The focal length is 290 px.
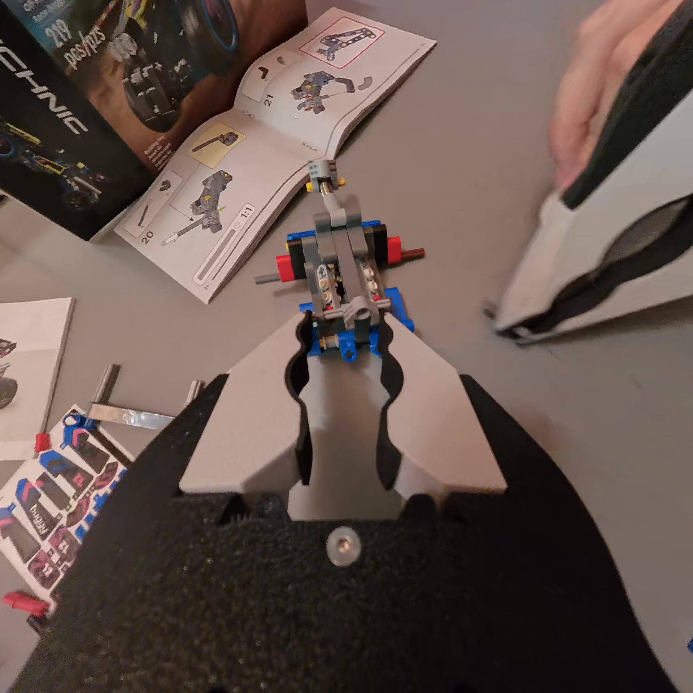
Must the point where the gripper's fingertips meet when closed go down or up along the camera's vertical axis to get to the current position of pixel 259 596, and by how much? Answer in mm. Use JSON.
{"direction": "down", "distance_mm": 52}

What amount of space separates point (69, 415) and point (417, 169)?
0.265 meters

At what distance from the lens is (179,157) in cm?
21.6

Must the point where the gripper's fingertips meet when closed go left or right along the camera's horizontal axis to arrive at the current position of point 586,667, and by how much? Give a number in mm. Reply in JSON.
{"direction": "right", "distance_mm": 32}

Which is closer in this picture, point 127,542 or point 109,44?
point 127,542

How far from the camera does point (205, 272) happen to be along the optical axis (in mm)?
193

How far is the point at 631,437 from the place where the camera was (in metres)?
0.142

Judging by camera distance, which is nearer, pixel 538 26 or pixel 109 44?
pixel 109 44

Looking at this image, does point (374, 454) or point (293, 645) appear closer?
point (293, 645)

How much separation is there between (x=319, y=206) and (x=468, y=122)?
0.398ft

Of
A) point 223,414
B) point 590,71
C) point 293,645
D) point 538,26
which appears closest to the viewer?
point 293,645

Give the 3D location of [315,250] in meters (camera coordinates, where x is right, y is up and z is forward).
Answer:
(-0.017, 0.052, 0.157)

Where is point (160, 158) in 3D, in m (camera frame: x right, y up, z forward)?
(-0.136, 0.137, 0.212)

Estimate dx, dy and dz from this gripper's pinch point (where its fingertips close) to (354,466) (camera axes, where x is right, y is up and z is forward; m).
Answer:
(0.004, -0.078, 0.001)

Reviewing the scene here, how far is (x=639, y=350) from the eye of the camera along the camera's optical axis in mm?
152

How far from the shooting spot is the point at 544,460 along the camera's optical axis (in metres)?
0.068

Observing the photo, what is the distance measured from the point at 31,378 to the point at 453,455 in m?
0.256

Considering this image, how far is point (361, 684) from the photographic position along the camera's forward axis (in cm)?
3.7

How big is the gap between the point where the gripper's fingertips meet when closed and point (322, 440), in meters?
0.067

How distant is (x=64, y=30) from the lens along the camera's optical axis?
142 mm

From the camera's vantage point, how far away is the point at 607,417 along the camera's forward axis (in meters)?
0.146

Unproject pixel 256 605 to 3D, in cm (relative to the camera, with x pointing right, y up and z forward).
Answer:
(-1.4, -3.9, 4.3)

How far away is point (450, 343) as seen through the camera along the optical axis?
16.5 cm

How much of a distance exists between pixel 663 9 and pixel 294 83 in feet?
0.678

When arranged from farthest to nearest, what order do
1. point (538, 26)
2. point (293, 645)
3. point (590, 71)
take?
point (538, 26) → point (590, 71) → point (293, 645)

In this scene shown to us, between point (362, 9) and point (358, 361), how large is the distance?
12.18 inches

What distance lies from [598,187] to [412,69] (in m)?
0.204
